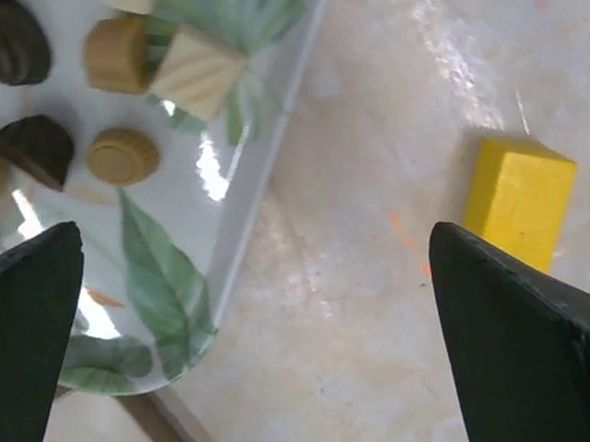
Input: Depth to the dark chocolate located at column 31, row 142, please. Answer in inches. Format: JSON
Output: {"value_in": 8.0}
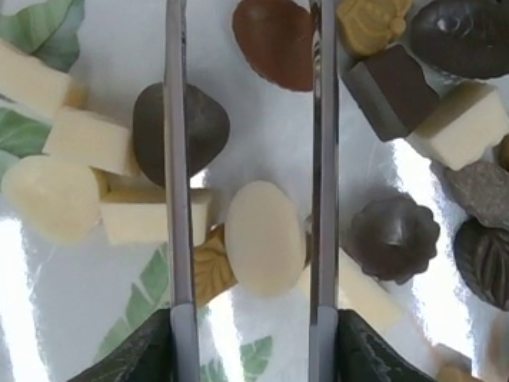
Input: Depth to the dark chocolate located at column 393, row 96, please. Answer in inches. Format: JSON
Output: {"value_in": 7.5}
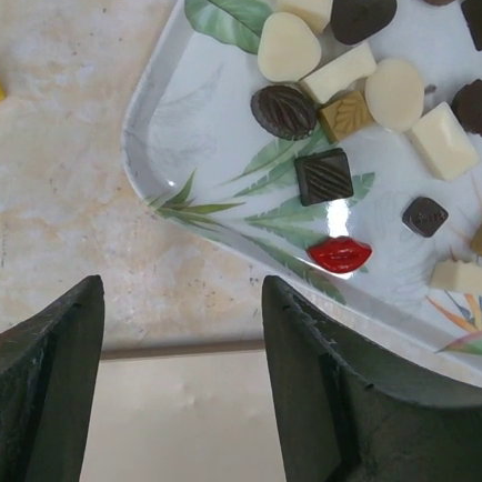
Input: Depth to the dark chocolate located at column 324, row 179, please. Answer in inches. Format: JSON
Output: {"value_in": 9.7}
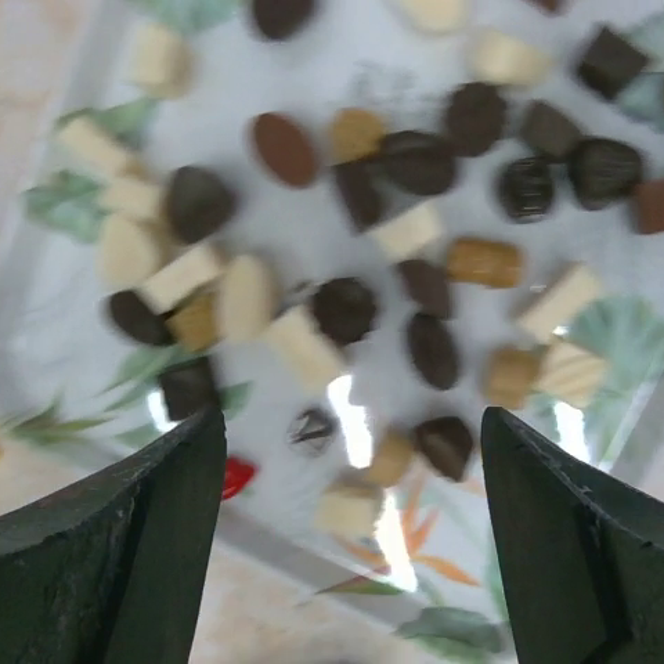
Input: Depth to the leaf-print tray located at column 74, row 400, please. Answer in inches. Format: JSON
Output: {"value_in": 11.7}
